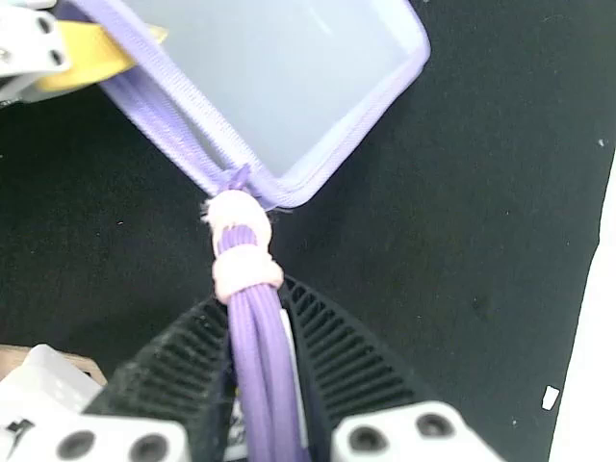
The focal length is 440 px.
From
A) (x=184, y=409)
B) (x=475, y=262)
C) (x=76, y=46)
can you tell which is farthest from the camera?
(x=475, y=262)

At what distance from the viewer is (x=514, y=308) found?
380 millimetres

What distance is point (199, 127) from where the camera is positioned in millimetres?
197

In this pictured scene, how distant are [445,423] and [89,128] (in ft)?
0.747

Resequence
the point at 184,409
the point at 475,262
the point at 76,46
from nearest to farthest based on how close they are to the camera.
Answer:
the point at 184,409 < the point at 76,46 < the point at 475,262

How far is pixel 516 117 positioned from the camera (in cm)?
37.9

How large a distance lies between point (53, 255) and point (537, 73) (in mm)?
406

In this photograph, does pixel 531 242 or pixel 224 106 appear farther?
pixel 531 242

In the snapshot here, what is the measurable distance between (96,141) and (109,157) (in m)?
0.010

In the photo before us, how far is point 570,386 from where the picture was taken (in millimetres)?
409

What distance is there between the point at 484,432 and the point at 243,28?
36.3 cm

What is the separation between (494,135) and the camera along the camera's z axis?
368 mm

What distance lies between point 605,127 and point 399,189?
26.7 cm

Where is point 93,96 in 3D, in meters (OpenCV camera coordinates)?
(-0.112, -0.070, 0.236)

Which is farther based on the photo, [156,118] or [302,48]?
[302,48]

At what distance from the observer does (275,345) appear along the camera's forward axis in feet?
0.333

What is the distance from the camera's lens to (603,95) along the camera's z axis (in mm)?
435

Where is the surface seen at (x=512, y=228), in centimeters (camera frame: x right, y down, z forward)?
(18.1, 0.2, 37.8)

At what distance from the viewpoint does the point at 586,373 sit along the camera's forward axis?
1.372ft

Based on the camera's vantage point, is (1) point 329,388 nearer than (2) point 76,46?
Yes

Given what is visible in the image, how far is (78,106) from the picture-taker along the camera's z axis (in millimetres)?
233

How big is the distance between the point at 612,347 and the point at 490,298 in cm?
17.7

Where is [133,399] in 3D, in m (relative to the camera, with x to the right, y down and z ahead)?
(-0.032, 0.033, 0.083)
